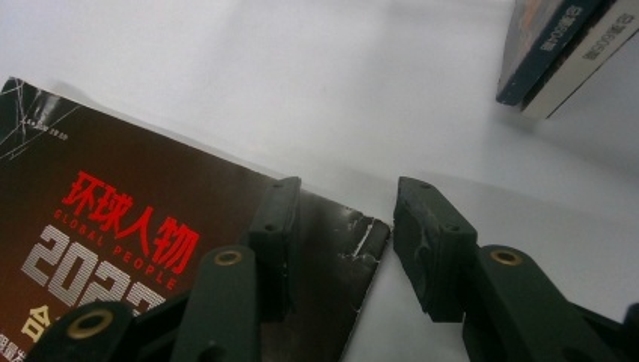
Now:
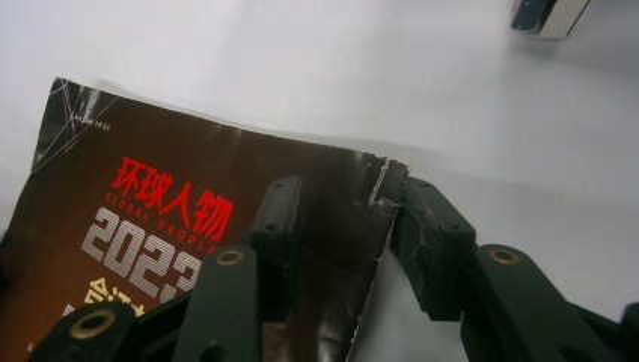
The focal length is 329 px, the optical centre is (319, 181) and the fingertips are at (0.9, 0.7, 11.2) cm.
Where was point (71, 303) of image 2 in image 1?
[5, 333]
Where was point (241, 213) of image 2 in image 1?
[207, 246]
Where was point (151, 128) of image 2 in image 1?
[114, 147]
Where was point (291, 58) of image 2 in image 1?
[274, 91]
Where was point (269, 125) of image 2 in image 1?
[245, 160]
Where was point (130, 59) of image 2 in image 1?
[99, 66]
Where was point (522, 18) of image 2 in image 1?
[507, 95]
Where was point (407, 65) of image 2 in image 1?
[392, 120]
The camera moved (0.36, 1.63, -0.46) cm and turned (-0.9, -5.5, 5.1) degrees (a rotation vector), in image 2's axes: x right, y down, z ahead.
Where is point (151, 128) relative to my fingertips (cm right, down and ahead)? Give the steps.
Same point in image 1: (114, 147)
Lens distortion: small
Without the rotation = (114, 147) rotated by (0.9, 5.5, -5.1) degrees = (153, 160)
Disparity in y = 160 - 128 = 32 px
Pixels from centre = 160 - 181 = -21 px
Depth = (focal length · move down - pixels from centre · move ahead) / disparity = (329 · 1.63 - (-21) · (-0.46)) / 32 = (536.27 - 9.66) / 32 = 526.61 / 32 = 16.5 cm
Right of the camera = (x - centre x) · depth / focal length = (151 - 319) · 16.5 / 329 = -8.4 cm
Down from the camera = (y - centre y) · depth / focal length = (128 - 181) · 16.5 / 329 = -2.7 cm
Offset = (right, down, depth) - fingertips = (-8.4, -2.7, 16.5) - (0.9, 0.7, 11.2) = (-9.3, -3.4, 5.3) cm
Between the fingers? no
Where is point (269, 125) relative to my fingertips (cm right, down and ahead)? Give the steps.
Same point in image 1: (245, 160)
Lens distortion: small
Without the rotation = (245, 160) rotated by (0.9, 5.5, -5.1) degrees = (276, 160)
Disparity in y = 160 - 125 = 35 px
Pixels from centre = 160 - 181 = -21 px
Depth = (focal length · move down - pixels from centre · move ahead) / disparity = (329 · 1.63 - (-21) · (-0.46)) / 35 = (536.27 - 9.66) / 35 = 526.61 / 35 = 15.0 cm
Right of the camera = (x - centre x) · depth / focal length = (269 - 319) · 15.0 / 329 = -2.3 cm
Down from the camera = (y - centre y) · depth / focal length = (125 - 181) · 15.0 / 329 = -2.6 cm
Offset = (right, down, depth) - fingertips = (-2.3, -2.6, 15.0) - (0.9, 0.7, 11.2) = (-3.2, -3.3, 3.8) cm
Between the fingers? no
